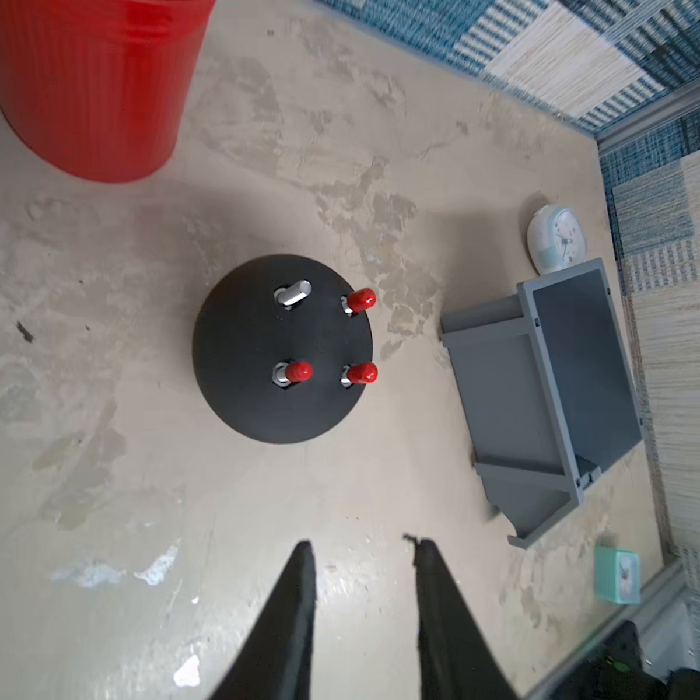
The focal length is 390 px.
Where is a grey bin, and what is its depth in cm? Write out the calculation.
Position in the image: (536, 353)
Edges: (518, 285), (576, 506)
Apparent size = sqrt((576 - 518)^2 + (506 - 285)^2) = 228 px
Actual size: about 18.8 cm
Distance from the camera = focal length * actual size / apparent size = 390 * 18.8 / 228 = 32.2 cm
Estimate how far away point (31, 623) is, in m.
0.224
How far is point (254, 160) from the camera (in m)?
0.340
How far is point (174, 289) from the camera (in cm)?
29.0
